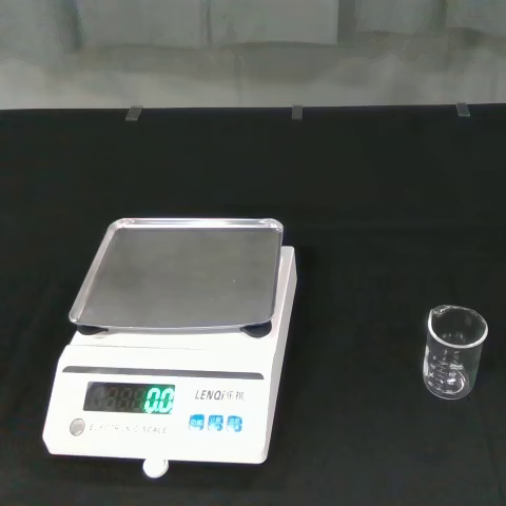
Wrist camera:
Q: Determine the physical width of the scale. Measure in centimetres. A rough figure will do. Digits only.
A: 19
Q: Tell me the distance from the viewpoint to the scale. Measure in centimetres. A rough figure will do. Digits only.
A: 59
